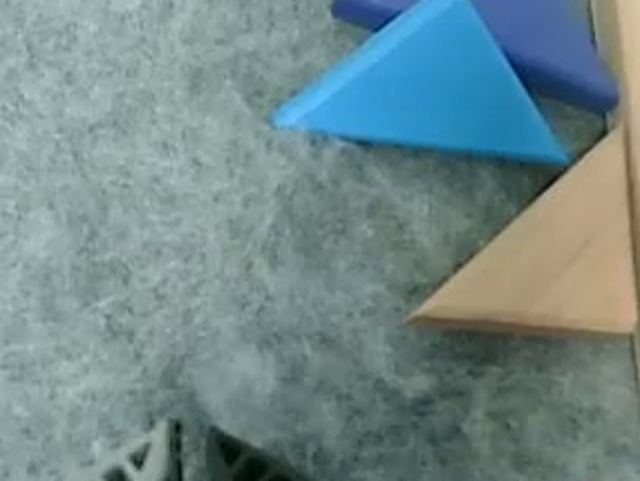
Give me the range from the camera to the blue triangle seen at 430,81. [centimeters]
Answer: Depth: 15.7 cm.
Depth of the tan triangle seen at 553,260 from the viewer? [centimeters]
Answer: About 15.5 cm.
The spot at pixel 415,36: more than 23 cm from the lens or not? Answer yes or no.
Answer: no
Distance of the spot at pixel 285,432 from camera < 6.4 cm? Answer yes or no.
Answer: no
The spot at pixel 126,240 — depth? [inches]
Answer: About 5.9 in from the camera.
